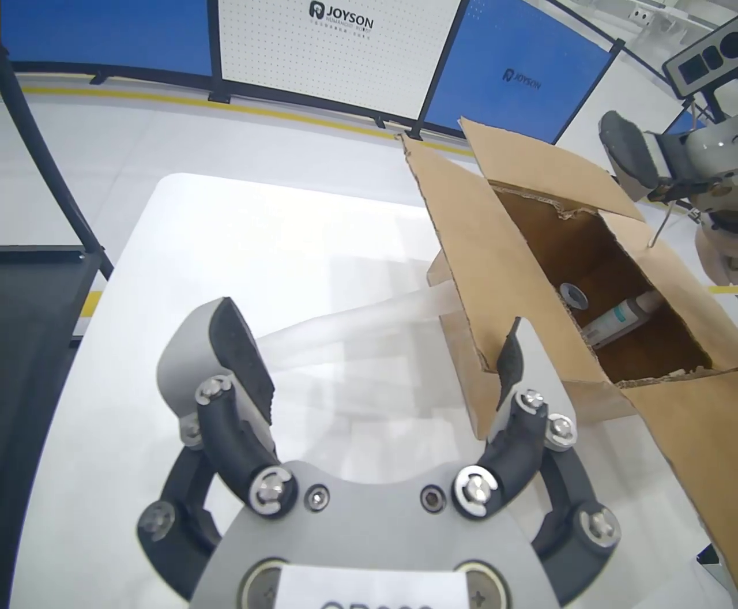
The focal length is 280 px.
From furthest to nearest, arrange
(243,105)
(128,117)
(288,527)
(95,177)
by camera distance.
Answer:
(243,105) > (128,117) > (95,177) > (288,527)

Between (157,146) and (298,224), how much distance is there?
164.3 centimetres

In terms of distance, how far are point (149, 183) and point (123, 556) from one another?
1591 millimetres

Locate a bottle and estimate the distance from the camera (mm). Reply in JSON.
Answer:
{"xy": [620, 315], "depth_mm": 368}

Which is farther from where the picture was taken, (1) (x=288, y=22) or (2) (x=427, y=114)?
(2) (x=427, y=114)

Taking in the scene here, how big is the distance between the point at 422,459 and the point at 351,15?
2459 mm

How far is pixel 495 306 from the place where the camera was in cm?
15.0

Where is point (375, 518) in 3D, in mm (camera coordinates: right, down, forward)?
(0, 45, 57)

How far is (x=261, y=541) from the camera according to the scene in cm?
5.3

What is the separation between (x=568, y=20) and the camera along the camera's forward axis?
1.733 m

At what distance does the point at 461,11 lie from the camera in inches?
65.01

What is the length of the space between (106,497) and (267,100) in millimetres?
2640

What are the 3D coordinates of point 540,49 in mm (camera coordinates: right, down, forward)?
(1220, -1894, 1872)

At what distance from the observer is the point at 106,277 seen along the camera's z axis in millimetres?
567

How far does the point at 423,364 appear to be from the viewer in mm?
330

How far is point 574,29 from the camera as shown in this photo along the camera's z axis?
5.833ft

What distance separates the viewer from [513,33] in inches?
69.74

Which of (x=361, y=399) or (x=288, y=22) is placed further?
(x=288, y=22)
